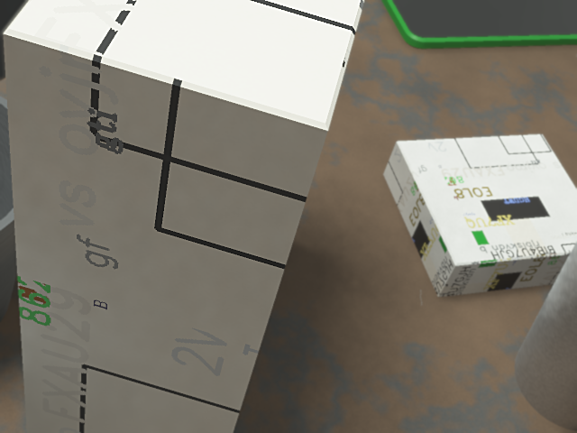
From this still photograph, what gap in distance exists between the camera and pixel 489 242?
0.397 metres

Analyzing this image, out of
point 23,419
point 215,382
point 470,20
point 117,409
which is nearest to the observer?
point 215,382

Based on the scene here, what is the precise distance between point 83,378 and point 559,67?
0.416 metres

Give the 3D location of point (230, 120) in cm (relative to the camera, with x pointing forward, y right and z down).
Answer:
(15.2, -1.0, -1.7)

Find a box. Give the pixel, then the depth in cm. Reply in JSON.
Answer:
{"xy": [485, 210], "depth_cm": 41.0}

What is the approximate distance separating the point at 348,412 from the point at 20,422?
0.422 feet

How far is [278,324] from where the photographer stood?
374 mm

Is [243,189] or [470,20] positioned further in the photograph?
[470,20]

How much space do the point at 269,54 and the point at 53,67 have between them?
0.127 feet

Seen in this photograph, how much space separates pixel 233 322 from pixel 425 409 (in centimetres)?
18.8

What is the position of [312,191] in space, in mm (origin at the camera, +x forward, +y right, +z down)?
(432, 12, -12)

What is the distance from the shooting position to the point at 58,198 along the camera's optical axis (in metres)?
0.177

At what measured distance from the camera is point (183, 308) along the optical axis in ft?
0.642

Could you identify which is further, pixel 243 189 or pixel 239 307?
pixel 239 307

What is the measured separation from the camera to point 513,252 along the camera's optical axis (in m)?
0.395

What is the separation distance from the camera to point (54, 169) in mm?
171

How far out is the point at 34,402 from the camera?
243mm

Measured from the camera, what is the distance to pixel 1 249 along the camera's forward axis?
293 millimetres
